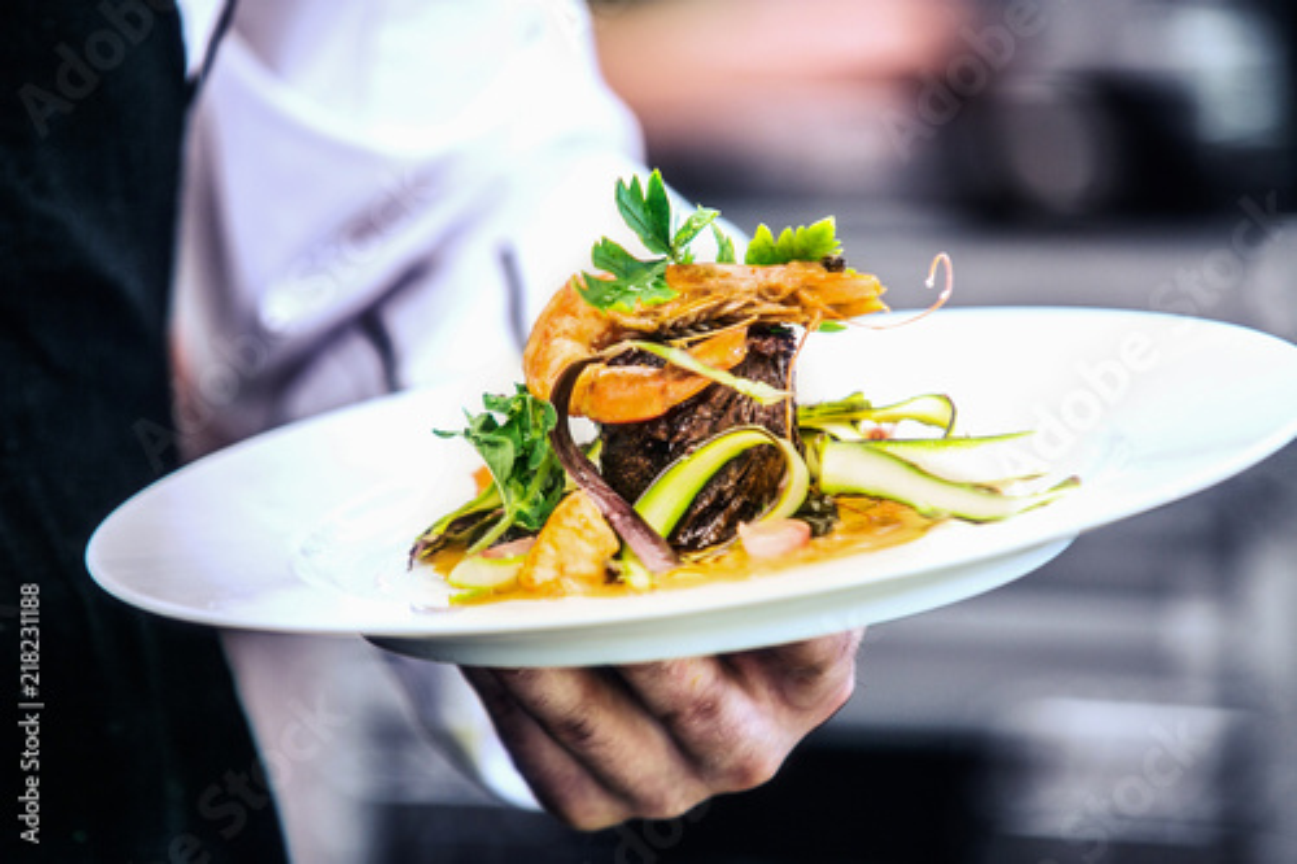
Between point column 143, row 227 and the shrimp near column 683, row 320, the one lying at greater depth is point column 143, row 227.
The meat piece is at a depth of 452 millimetres.
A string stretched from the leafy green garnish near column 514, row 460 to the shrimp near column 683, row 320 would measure 52 millimetres.
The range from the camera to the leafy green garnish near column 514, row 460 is 444 millimetres.
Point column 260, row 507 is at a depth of 461 millimetres.
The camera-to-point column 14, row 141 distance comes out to 475 millimetres.
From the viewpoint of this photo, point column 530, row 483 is 445 millimetres away.
